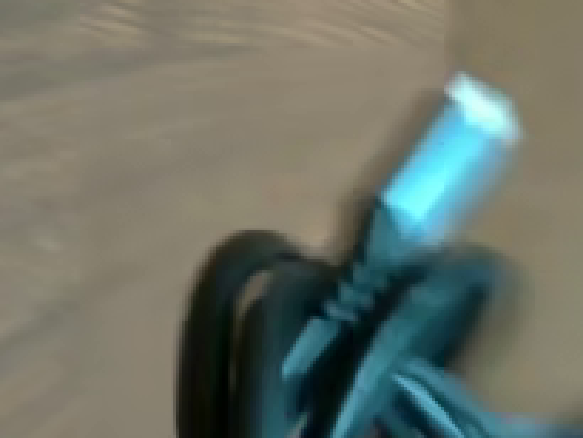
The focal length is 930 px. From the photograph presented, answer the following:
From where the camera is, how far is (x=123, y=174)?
0.38 m

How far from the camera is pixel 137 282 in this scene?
0.39 metres

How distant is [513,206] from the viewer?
88.0 cm

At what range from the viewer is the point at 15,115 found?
0.32 meters

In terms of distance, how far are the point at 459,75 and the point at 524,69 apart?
0.196 feet

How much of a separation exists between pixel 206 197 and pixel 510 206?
0.50 m

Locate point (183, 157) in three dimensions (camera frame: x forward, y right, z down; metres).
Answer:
(0.426, -0.050, -0.027)

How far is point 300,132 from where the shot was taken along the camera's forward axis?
1.810ft

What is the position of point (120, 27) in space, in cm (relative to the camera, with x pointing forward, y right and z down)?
(38.0, -6.9, -7.7)

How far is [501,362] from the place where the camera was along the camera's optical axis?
0.91 meters

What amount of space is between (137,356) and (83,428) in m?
0.04

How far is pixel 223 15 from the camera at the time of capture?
0.46m

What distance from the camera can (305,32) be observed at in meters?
0.56

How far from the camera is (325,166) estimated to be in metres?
0.59

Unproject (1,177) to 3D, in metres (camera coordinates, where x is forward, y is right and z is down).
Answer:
(0.313, -0.099, -0.014)
